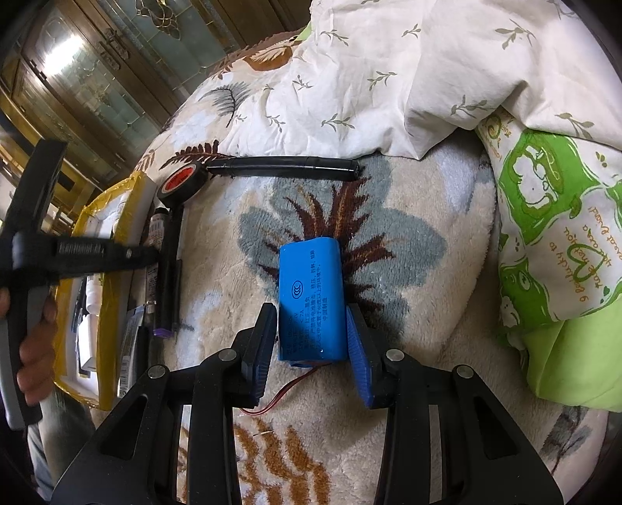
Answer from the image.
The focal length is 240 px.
So which is further, the blanket seen at (x=408, y=241) or point (x=175, y=129)? -> Point (x=175, y=129)
Depth to point (x=319, y=441), please. Use m. -> 0.092 meters
What's the distance to the blue battery pack seen at (x=311, y=299) from the camera position in m? -> 0.112 meters
Determine whether point (x=348, y=359) is positioned at a distance of less than 0.2 meters from the camera. True or false? -> True
Measure how far the blue battery pack seen at (x=311, y=299) and point (x=348, y=359) are from each other. Use m. -> 0.035 meters
camera distance: point (x=313, y=292) less than point (x=204, y=93)? True or false? -> True
